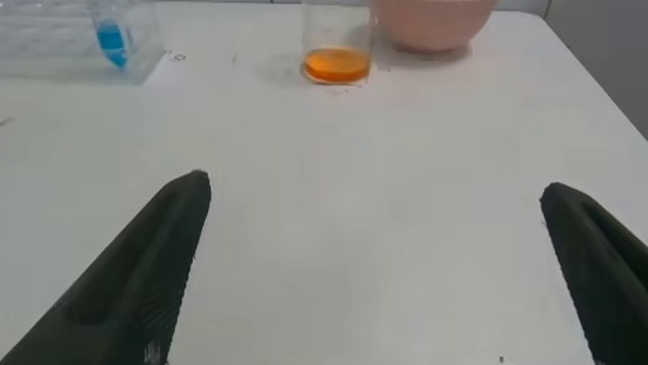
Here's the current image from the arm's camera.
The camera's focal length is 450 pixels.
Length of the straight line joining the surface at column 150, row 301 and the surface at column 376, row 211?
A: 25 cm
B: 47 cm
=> A: 25 cm
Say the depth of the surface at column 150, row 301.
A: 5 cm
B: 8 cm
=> B: 8 cm
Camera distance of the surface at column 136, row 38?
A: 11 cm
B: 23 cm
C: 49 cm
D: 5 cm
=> C: 49 cm
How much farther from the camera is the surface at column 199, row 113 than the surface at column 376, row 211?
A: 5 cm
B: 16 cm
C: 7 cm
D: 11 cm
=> D: 11 cm
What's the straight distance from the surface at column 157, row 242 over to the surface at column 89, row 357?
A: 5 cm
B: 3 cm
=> B: 3 cm
